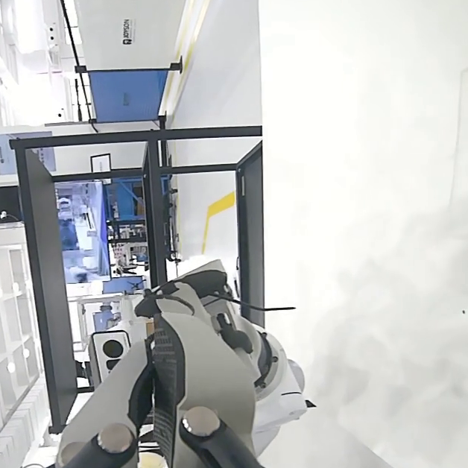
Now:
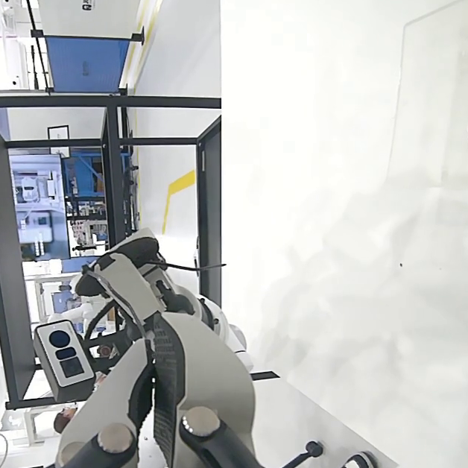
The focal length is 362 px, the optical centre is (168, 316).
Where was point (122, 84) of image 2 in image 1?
[161, 112]
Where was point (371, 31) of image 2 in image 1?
[423, 69]
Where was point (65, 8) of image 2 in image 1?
[107, 43]
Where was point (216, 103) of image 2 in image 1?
[256, 131]
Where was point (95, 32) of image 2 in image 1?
[135, 64]
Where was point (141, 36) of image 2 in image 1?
[180, 65]
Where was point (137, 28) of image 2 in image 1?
[175, 58]
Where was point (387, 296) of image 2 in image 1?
[449, 343]
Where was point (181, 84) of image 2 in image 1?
[219, 109]
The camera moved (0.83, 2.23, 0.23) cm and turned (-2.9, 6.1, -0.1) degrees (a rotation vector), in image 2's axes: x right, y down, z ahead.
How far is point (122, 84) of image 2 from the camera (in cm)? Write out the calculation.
Match in image 1: (161, 112)
Lens distortion: too large to triangulate
Estimated depth ≈ 406.7 cm
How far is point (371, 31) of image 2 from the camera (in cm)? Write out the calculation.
Match in image 1: (423, 69)
Lens distortion: too large to triangulate
Estimated depth ≈ 26.7 cm
